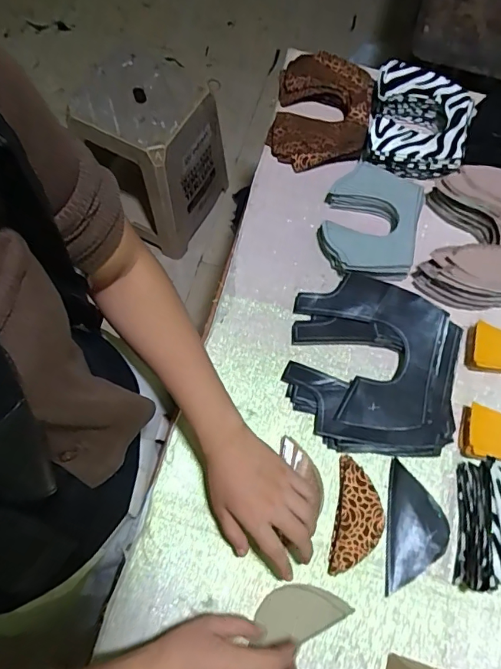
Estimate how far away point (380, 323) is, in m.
0.540
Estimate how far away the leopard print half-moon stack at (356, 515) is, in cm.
50.4
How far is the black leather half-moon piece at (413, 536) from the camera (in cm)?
50.3
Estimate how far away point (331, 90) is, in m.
0.660
